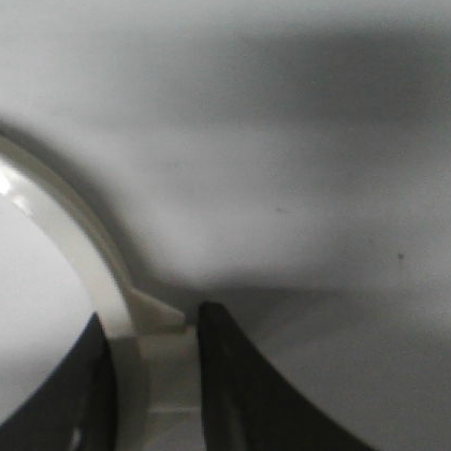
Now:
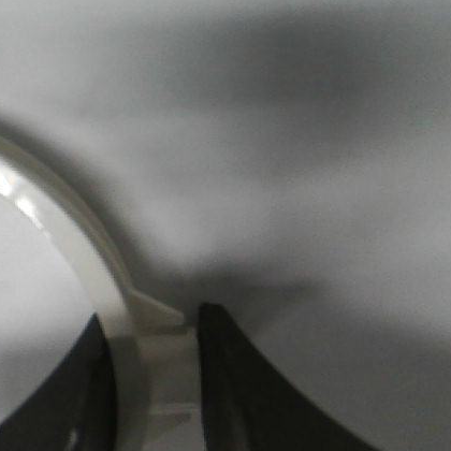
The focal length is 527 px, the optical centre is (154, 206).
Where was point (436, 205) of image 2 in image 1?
out of view
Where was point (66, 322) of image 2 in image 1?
out of view
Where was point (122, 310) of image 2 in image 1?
moved
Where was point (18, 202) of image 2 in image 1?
moved
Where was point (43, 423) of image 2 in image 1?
on the gripper
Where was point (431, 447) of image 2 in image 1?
out of view
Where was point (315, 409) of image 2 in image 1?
on the gripper
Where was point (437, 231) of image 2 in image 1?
out of view
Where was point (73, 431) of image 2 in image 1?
on the gripper
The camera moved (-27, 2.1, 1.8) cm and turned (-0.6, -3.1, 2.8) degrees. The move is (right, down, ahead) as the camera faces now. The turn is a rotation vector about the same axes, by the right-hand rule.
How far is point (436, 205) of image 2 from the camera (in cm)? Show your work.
Same point in image 1: out of view, so can't triangulate
Estimated depth ≈ 11.6 cm
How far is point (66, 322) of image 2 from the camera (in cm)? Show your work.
Same point in image 1: out of view, so can't triangulate
Estimated depth ≈ 12.4 cm
